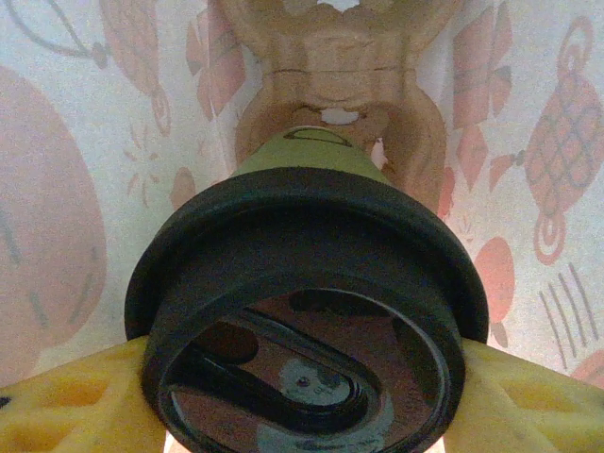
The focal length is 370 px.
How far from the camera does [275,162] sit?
4.12 inches

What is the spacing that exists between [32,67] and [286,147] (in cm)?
7.2

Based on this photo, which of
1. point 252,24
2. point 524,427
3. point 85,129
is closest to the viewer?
point 524,427

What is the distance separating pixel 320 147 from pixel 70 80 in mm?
73

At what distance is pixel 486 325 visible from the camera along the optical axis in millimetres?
87

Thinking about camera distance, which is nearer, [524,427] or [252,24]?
[524,427]

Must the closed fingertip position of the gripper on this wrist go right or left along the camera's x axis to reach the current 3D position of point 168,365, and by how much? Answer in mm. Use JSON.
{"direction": "left", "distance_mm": 27}

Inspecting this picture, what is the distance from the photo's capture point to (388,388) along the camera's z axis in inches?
3.14

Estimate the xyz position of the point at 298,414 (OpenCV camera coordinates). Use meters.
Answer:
(0.000, 0.044, 0.086)

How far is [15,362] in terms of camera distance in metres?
0.064

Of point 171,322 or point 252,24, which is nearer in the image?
point 171,322

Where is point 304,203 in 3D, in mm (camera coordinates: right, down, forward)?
(1, -5, 73)

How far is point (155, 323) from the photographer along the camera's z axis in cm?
7.4

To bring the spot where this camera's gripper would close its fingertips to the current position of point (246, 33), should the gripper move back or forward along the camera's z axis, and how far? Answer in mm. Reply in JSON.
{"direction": "forward", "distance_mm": 76}

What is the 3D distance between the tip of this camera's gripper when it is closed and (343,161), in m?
0.057

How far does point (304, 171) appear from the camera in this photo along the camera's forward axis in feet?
0.256

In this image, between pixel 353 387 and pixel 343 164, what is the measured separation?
0.059 m

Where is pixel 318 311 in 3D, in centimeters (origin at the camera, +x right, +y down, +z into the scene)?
(0.3, 1.6, 7.1)

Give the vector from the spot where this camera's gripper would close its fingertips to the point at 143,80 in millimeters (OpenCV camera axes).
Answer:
(-48, -77, 15)

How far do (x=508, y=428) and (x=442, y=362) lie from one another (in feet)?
0.049

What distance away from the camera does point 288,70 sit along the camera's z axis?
0.177 metres

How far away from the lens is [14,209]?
0.208 ft

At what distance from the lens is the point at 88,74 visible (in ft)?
0.269

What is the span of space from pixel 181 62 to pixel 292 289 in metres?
0.115

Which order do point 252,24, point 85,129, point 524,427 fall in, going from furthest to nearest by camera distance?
point 252,24 > point 85,129 > point 524,427

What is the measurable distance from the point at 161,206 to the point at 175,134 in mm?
29
